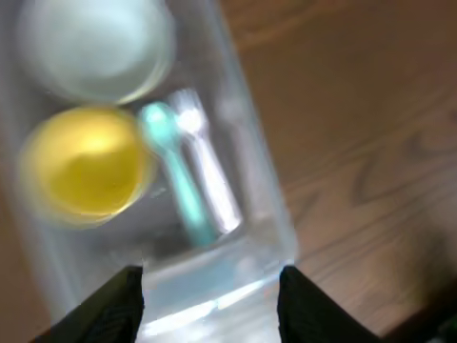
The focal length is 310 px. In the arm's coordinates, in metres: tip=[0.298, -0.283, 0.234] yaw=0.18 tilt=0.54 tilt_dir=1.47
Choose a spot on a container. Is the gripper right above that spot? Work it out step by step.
Container: pixel (265, 224)
Where the gripper would land: (168, 216)
Error right in the image: about 0.109 m
Error up in the image: about -0.010 m
Image right, in the arm's axes = (cos(yaw), sin(yaw)) = (cos(0.18), sin(0.18)) = (0.984, 0.179)
Image up, in the arm's axes = (-sin(yaw), cos(yaw)) = (-0.179, 0.984)
Move = error right * image right + error up * image up = 0.109 * (0.984, 0.179) + (-0.010) * (-0.179, 0.984) = (0.109, 0.010) m
Target = tip + move = (0.298, -0.283) + (0.109, 0.010) = (0.407, -0.273) m
Distance to move = sqrt(0.109^2 + 0.010^2) = 0.109 m
Lined up (within 0.02 m)? 0.109 >= 0.02, so no
